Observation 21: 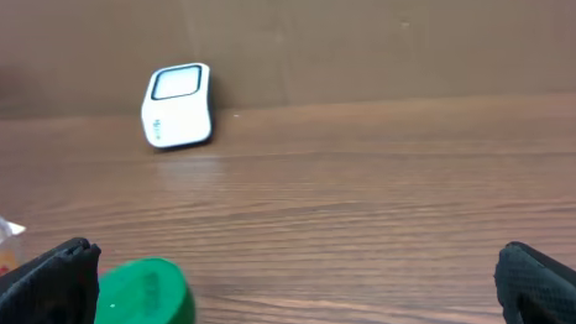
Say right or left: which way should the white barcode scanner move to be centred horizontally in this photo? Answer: right
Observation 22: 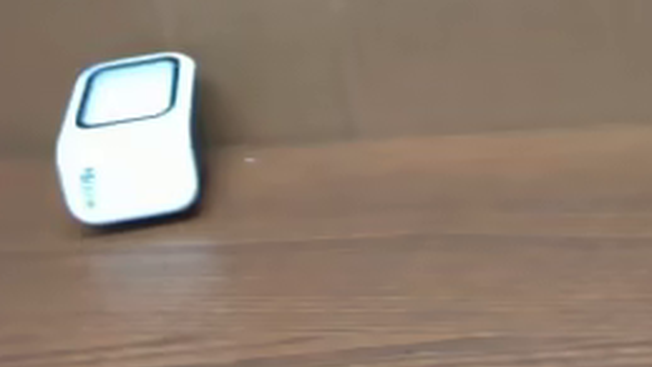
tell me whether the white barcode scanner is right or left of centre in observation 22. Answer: left
